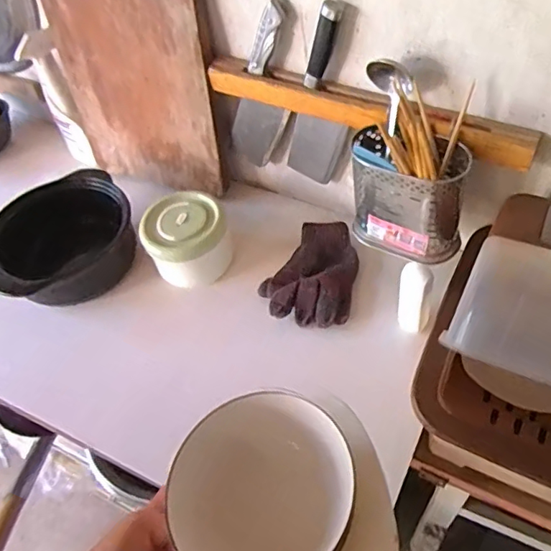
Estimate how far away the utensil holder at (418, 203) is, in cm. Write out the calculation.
Endpoints: (375, 126), (375, 248)
Real span ≈ 17.0 cm
Span in the image = 248 − 126 = 122 px
Focal length ≈ 520 px
Distance from the camera = focal length × real span / span in the image = 520 × 17.0 / 122 = 72.5 cm
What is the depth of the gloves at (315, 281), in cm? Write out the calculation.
Endpoints: (308, 223), (308, 327)
Real span ≈ 16.4 cm
Span in the image = 327 − 223 = 104 px
Distance from the camera = focal length × real span / span in the image = 520 × 16.4 / 104 = 82.0 cm
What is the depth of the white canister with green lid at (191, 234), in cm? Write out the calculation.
Endpoints: (185, 191), (185, 289)
Real span ≈ 15.3 cm
Span in the image = 289 − 191 = 98 px
Distance from the camera = focal length × real span / span in the image = 520 × 15.3 / 98 = 81.2 cm
